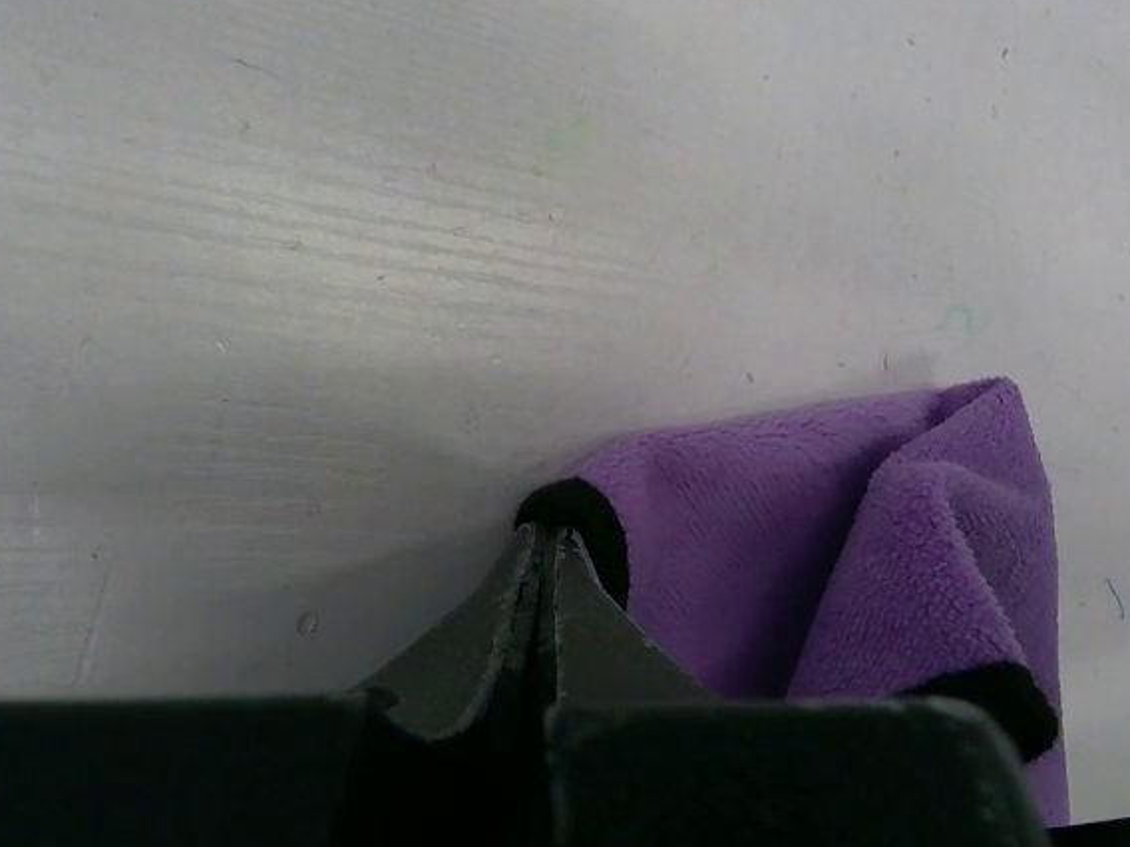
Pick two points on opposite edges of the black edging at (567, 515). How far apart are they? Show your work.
Real size ≈ 2.2 cm
Endpoints: (536, 491), (627, 562)
Size in pixels = √((627 - 536)² + (562 - 491)²) = 115 px
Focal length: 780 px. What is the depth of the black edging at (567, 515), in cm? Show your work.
Distance from the camera = focal length × real size / size in pixels = 780 × 2.2 / 115 = 14.9 cm
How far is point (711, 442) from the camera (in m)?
0.17
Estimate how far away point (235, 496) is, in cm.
12.9
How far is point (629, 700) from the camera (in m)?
0.07
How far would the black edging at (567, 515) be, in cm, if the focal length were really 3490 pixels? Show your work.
Distance from the camera = focal length × real size / size in pixels = 3490 × 2.2 / 115 = 66.8 cm
